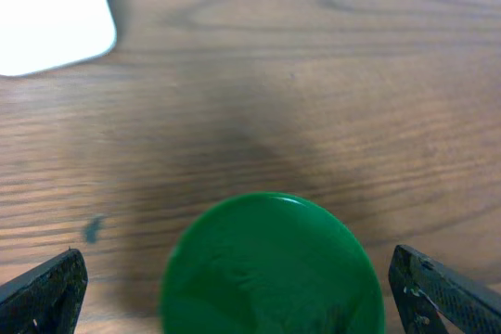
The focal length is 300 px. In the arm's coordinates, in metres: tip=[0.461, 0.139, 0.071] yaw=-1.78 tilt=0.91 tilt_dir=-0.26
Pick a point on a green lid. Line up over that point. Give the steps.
Green lid: pixel (269, 273)
Going straight down, the gripper lands at: (232, 276)
Error right in the picture ≈ 0.010 m
Error up in the picture ≈ 0.000 m
Picture right, in the arm's axes = (cos(yaw), sin(yaw)) = (cos(-1.78), sin(-1.78)) = (-0.208, -0.978)
Picture up, in the arm's axes = (-sin(yaw), cos(yaw)) = (0.978, -0.208)
Move = error right × picture right + error up × picture up = 0.010 × (-0.208, -0.978) + 0.000 × (0.978, -0.208) = (-0.002, -0.010) m
New position = tip + move = (0.461, 0.139) + (-0.002, -0.010) = (0.459, 0.129) m
Distance to move = √((-0.002)² + (-0.010)²) = 0.010 m
Lined up already (within 0.02 m)? 0.010 < 0.02, so yes
